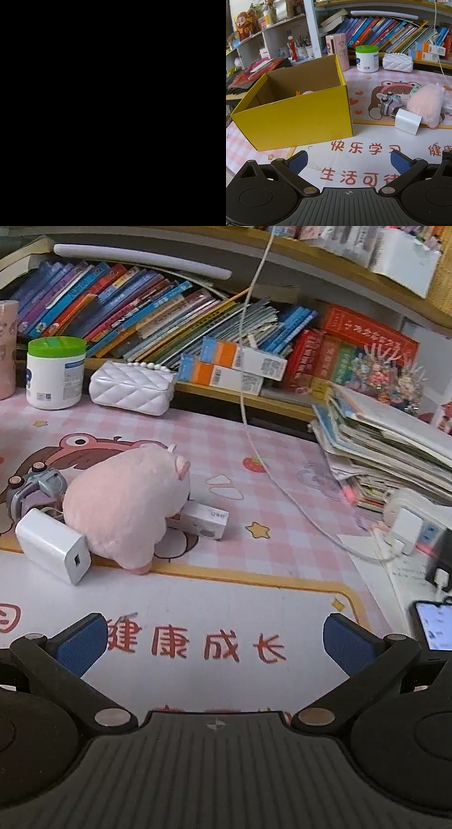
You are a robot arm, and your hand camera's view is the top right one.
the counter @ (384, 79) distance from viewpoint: 17.3 in
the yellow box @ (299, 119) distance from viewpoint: 8.8 in
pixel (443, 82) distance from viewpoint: 15.3 in
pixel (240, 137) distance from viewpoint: 12.8 in
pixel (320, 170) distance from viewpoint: 8.7 in
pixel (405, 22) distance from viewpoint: 17.3 in
